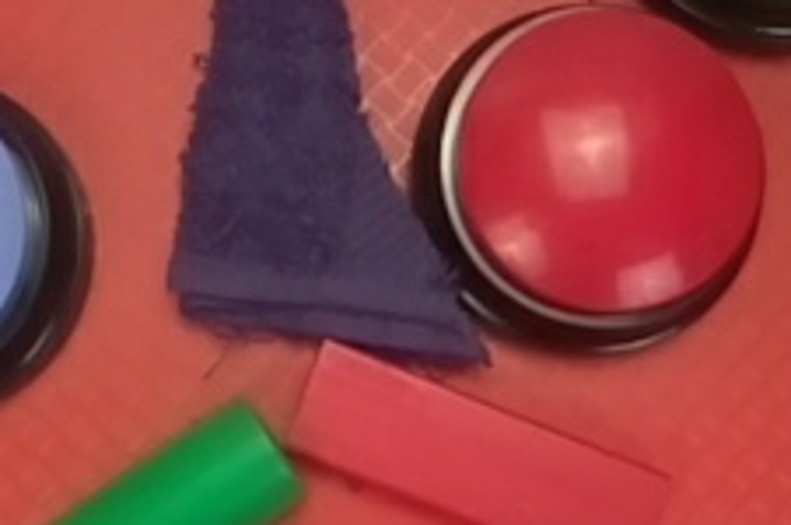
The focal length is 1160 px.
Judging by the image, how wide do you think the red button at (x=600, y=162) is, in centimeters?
It measures about 7.6 cm.
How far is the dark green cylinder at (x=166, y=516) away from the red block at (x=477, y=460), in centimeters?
Approximately 7.6 cm.
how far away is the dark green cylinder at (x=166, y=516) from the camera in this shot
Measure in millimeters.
Estimated at 269 mm.
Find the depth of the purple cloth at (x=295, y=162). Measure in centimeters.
Depth: 28.8 cm.
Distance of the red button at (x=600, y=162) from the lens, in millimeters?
The red button at (x=600, y=162) sits about 258 mm away.
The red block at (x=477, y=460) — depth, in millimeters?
Close to 281 mm.
